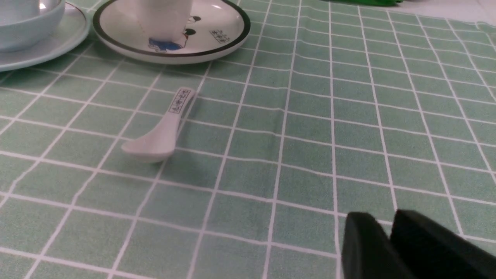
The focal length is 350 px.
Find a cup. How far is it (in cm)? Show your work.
Pixel: (162, 14)
Endpoints: (138, 20), (187, 20)
Size in the image = 187 - 138 = 49 px
Actual size ≈ 5.8 cm
Depth = focal length · actual size / size in the image = 350 · 5.8 / 49 = 41.4 cm
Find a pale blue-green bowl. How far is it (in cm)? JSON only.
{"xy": [23, 33], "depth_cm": 35.1}
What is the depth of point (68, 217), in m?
0.252
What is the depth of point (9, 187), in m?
0.265
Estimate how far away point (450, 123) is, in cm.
37.3
